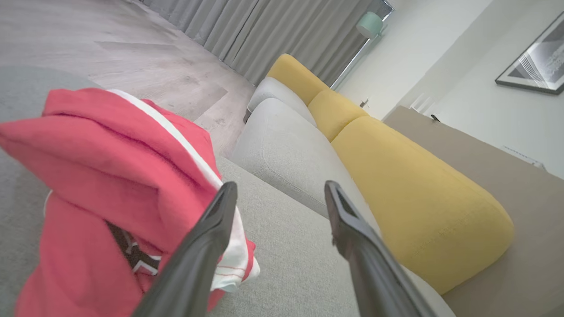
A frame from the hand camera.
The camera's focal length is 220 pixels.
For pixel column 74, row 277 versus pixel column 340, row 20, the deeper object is pixel column 340, row 20.
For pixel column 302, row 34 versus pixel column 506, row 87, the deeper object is pixel column 302, row 34.
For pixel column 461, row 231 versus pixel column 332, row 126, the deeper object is pixel column 332, row 126.
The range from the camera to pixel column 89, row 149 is 0.4 feet.
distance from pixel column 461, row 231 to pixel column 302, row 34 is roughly 10.8 feet
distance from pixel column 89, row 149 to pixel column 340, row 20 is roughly 12.5 feet
